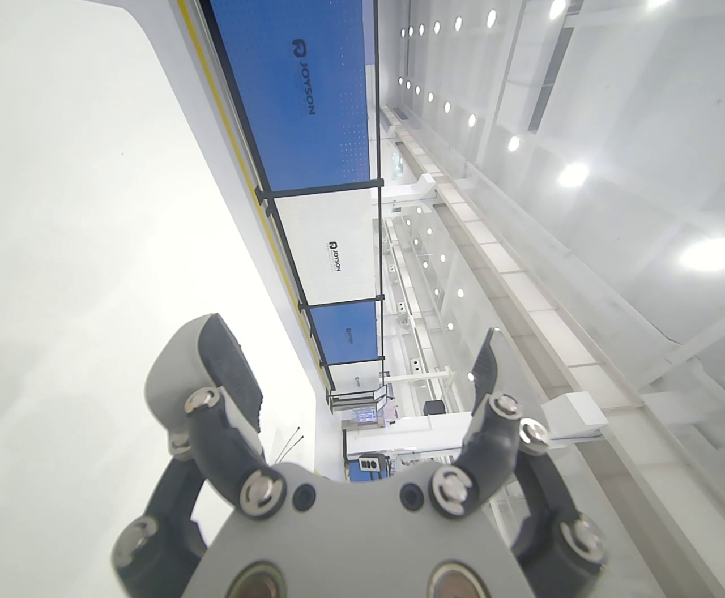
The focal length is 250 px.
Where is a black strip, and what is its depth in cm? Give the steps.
Location: (371, 183)
Opposite edges: (264, 196), (384, 182)
Apparent size = sqrt((384 - 264)^2 + (196 - 182)^2) = 121 px
Actual size: about 88.2 cm
Distance from the camera = focal length * actual size / apparent size = 250 * 88.2 / 121 = 182.2 cm
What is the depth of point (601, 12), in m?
2.688
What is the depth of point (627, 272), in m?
3.034
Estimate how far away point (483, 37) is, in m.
4.185
